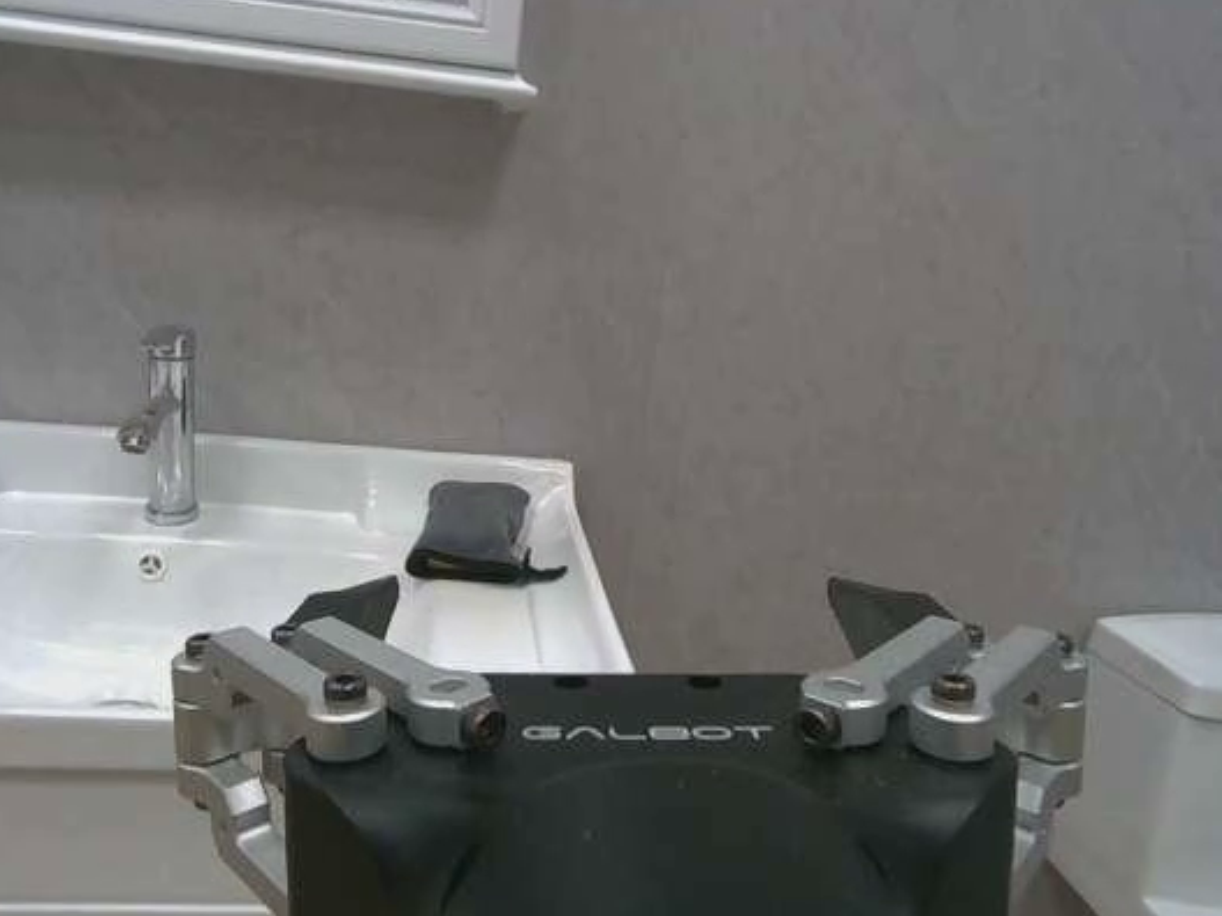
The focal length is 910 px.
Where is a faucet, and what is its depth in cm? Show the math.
Position in the image: (172, 483)
Edge pixels: (153, 328), (159, 525)
Apparent size = √((159 - 153)² + (525 - 328)²) = 197 px
Actual size ≈ 20.0 cm
Distance from the camera = focal length · actual size / apparent size = 910 · 20.0 / 197 = 92.4 cm
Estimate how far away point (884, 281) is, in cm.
105.2
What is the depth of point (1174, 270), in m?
1.104
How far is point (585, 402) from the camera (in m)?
1.025
